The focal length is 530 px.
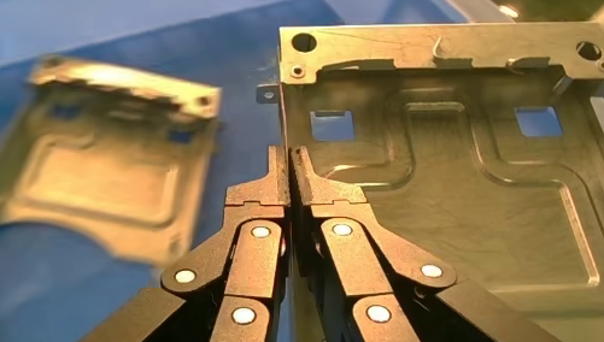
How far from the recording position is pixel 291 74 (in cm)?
19.3

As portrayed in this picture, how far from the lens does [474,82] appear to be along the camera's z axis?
0.212 metres

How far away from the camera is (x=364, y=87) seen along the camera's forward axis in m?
0.208

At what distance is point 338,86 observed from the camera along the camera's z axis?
0.207m

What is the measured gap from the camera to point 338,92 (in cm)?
20.7

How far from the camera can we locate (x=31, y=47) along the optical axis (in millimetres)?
320
